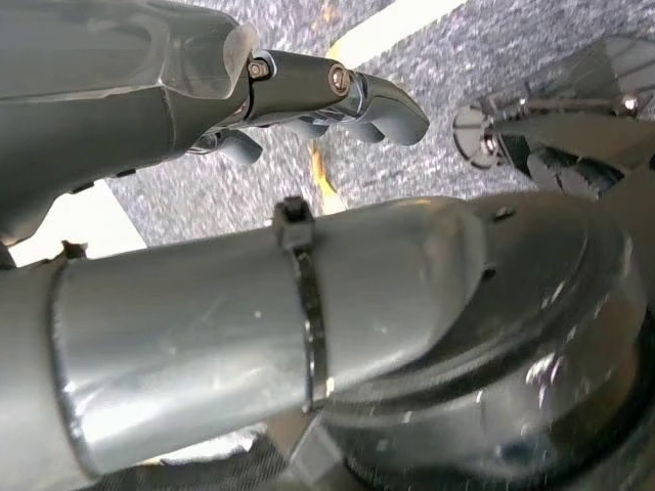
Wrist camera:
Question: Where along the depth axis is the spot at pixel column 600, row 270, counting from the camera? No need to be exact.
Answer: 107 mm

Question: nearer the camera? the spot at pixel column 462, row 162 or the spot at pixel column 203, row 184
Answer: the spot at pixel column 462, row 162

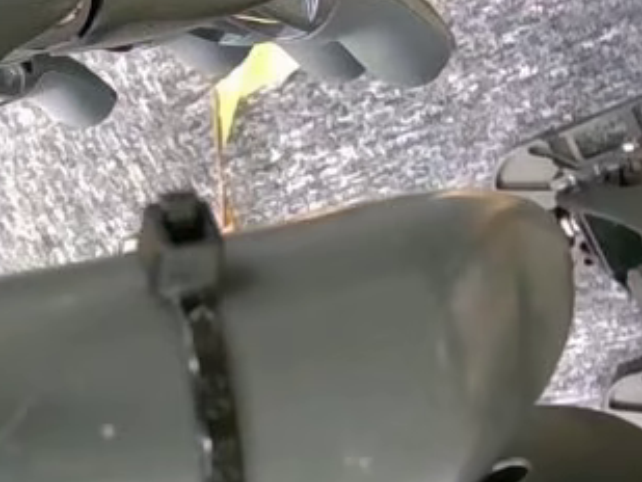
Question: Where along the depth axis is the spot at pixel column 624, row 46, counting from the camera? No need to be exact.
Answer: 557 mm

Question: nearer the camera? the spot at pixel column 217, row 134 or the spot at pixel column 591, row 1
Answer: the spot at pixel column 591, row 1

